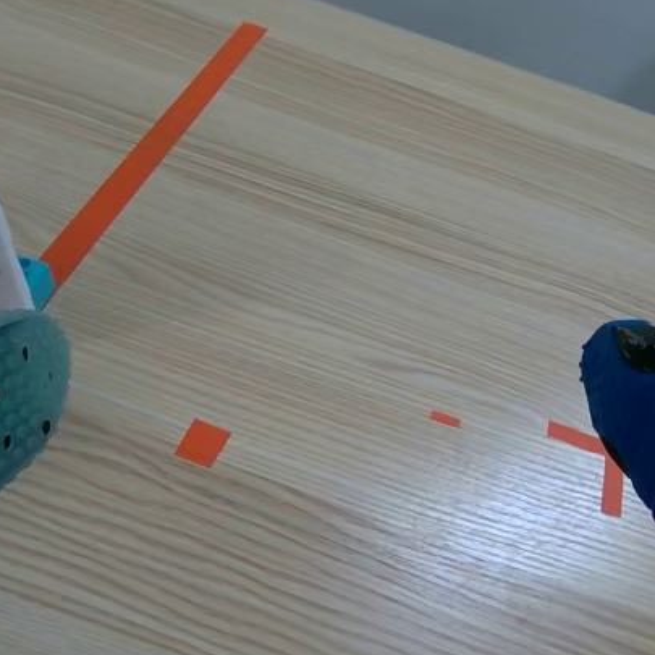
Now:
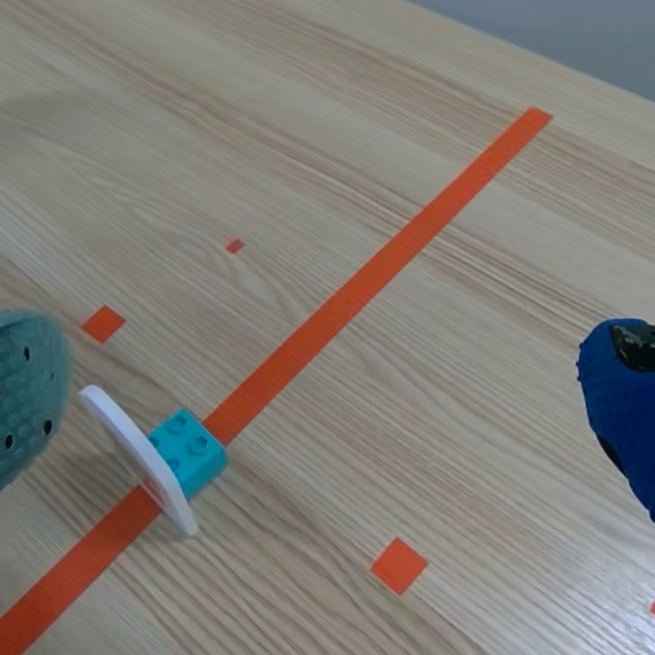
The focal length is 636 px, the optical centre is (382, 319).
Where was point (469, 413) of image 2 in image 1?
[241, 296]
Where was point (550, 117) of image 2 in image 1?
[265, 30]
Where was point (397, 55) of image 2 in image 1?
out of view
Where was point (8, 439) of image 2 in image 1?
on the gripper
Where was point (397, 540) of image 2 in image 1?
[196, 422]
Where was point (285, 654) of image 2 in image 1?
[103, 553]
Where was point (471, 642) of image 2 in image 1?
[285, 487]
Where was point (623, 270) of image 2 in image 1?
[355, 155]
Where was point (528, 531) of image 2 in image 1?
[316, 383]
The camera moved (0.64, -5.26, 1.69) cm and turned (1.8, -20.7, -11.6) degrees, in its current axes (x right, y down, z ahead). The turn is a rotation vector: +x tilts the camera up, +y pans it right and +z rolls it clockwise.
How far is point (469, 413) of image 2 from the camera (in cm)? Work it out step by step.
Same point in image 1: (241, 296)
Lens distortion: small
Without the rotation = (241, 296) rotated by (-1.8, 20.7, 11.6) degrees = (478, 312)
Shift in y = 312 - 413 = -101 px
Pixels from centre = 312 - 319 = -7 px
Depth = (focal length * move down - pixels from centre * move ahead) / shift = (636 * (-5.26) - (-7) * 1.69) / (-101) = (-3345.36 - (-11.83)) / (-101) = -3333.53 / (-101) = 33.0 cm
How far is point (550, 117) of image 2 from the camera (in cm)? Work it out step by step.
Same point in image 1: (265, 30)
Lens distortion: small
Without the rotation = (265, 30) rotated by (-1.8, 20.7, 11.6) degrees = (555, 55)
Shift in y = 55 - 117 = -62 px
Pixels from centre = 55 - 319 = -264 px
Depth = (focal length * move down - pixels from centre * move ahead) / shift = (636 * (-5.26) - (-264) * 1.69) / (-62) = (-3345.36 - (-446.16)) / (-62) = -2899.2 / (-62) = 46.8 cm
